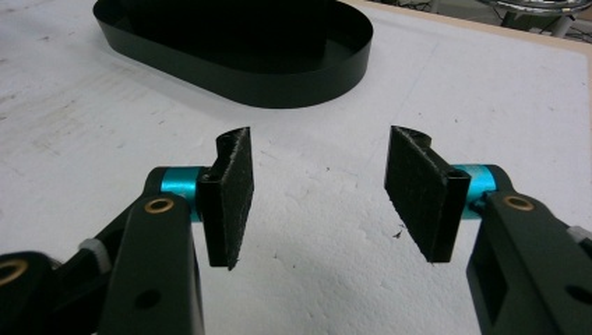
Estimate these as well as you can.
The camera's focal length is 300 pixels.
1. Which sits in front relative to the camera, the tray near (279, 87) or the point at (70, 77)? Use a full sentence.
Comparing how far the tray near (279, 87) and the point at (70, 77) are from the camera, the nearer is the tray near (279, 87).
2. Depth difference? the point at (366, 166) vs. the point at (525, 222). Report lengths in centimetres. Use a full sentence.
With the point at (525, 222) set to zero depth, the point at (366, 166) sits at 13.0 centimetres.
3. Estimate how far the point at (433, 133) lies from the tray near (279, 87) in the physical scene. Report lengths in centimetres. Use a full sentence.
The segment joining the tray near (279, 87) and the point at (433, 133) has a length of 11.3 centimetres.
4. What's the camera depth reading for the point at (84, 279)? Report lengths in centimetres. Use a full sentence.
The point at (84, 279) sits 6.5 centimetres from the camera.
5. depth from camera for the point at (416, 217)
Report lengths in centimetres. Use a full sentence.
The distance between the lens and the point at (416, 217) is 8.5 centimetres.
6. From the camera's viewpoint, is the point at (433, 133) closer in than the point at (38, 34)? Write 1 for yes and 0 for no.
1
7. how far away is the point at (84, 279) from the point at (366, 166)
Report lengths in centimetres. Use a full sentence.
The vector from the point at (366, 166) to the point at (84, 279) has a length of 15.8 centimetres.
